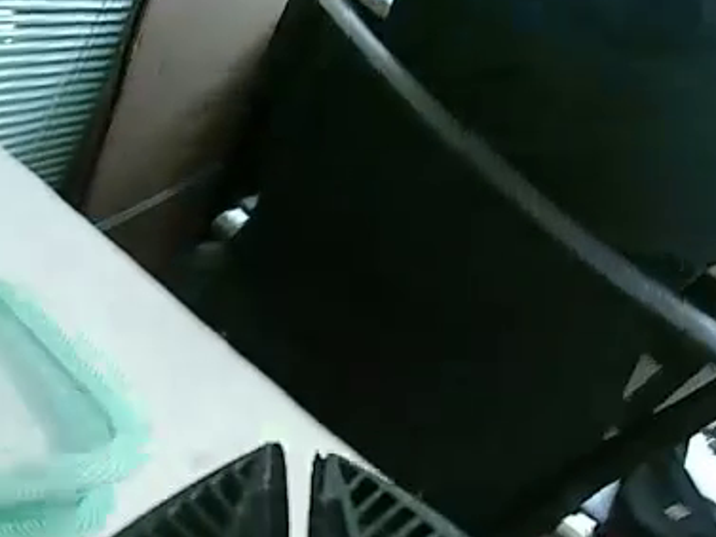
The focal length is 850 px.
From where the picture was taken, the surface at <487, 458> is about 0.765 m away.
In this image, the depth of the surface at <424, 520> is roughly 0.113 m.
From the viewpoint of this photo, the surface at <568, 97> is 0.760 m away.
Between the surface at <204, 369> and the surface at <430, 114>, the lens is nearest to the surface at <204, 369>.
Of the surface at <654, 536> and the surface at <490, 408>, the one nearer the lens is the surface at <490, 408>.
